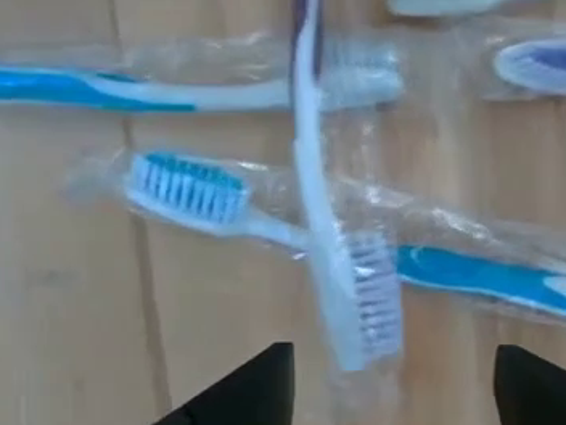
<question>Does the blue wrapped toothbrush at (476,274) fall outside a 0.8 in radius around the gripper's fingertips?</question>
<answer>yep</answer>
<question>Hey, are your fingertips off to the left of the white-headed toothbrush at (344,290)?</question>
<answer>nope</answer>
